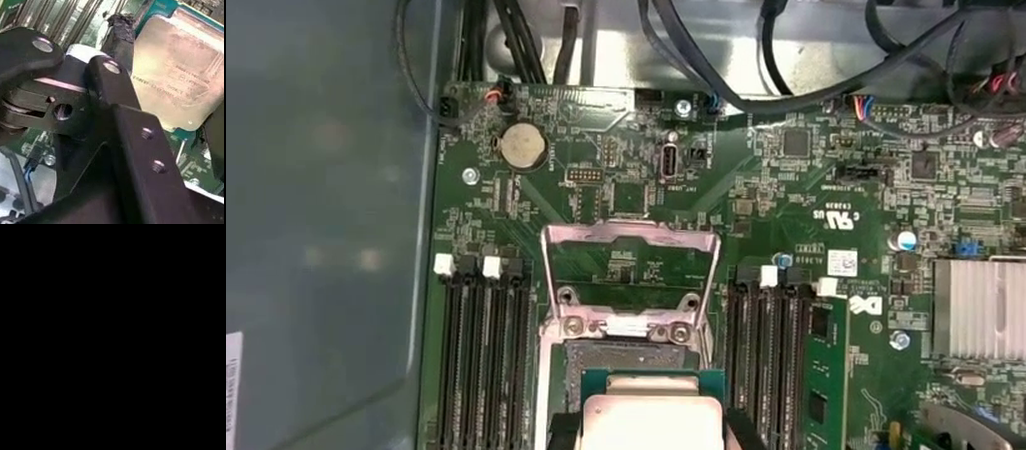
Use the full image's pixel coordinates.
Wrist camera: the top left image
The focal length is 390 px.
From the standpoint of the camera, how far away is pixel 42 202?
31.1 cm

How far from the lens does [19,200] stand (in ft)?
1.039

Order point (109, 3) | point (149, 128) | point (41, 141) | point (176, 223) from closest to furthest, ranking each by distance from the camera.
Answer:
point (176, 223) < point (149, 128) < point (109, 3) < point (41, 141)

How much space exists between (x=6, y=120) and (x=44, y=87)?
0.042ft

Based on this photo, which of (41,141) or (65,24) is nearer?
(65,24)

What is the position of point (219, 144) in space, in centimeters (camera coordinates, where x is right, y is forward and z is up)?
(4.0, 14.0, -1.2)

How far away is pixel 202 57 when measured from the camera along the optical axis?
0.138 metres

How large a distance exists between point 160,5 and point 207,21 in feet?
0.059

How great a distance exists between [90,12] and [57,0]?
0.017 meters

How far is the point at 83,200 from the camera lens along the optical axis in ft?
0.237

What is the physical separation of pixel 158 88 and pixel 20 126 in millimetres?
62

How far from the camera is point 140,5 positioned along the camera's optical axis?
0.643ft

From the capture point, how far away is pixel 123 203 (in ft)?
0.242

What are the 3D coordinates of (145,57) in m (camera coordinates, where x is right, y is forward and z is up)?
(0.012, 0.140, 0.020)

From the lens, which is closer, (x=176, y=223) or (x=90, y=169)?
(x=176, y=223)

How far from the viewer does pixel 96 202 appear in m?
0.073

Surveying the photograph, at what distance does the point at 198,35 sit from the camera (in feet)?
0.440
